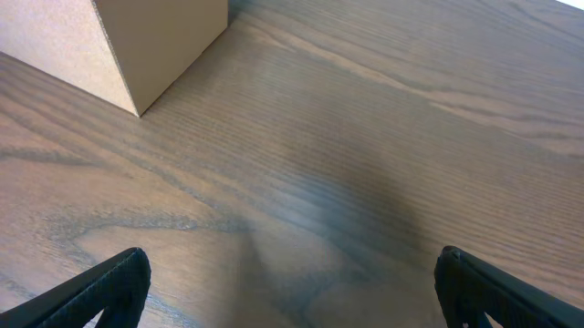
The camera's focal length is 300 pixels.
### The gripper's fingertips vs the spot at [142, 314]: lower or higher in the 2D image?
In the 2D image, the gripper's fingertips appear higher than the spot at [142, 314].

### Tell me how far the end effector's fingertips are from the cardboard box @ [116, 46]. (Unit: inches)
My estimate: 6.5 inches.

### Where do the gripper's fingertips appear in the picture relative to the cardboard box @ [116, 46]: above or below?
The gripper's fingertips appear below the cardboard box @ [116, 46] in the picture.

